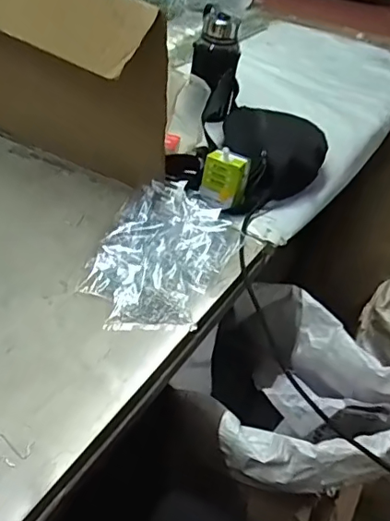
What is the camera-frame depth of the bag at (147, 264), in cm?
63.8
